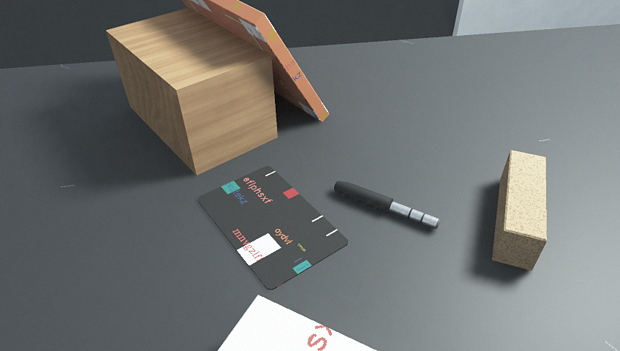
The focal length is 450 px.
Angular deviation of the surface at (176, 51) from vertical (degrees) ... 90 degrees
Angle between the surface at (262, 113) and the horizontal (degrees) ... 90 degrees
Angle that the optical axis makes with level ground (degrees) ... 41 degrees
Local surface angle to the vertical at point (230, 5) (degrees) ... 60 degrees
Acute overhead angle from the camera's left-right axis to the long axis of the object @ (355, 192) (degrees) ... 31 degrees
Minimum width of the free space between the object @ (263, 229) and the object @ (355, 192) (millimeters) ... 18 millimeters
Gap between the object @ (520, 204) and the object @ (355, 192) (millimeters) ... 30 millimeters
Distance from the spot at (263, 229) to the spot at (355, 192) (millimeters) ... 60 millimeters
